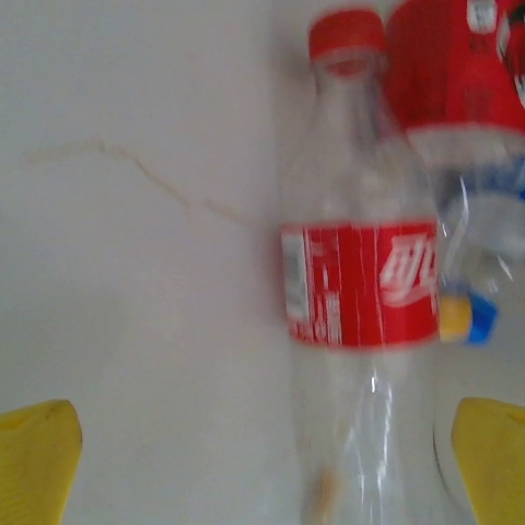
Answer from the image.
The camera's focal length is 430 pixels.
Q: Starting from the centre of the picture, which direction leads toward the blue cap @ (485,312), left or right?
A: Right
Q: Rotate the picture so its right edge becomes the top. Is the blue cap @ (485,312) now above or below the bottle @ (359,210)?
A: Above
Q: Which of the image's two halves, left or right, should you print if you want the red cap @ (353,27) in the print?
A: Right
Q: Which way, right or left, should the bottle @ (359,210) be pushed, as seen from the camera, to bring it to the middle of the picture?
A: Left
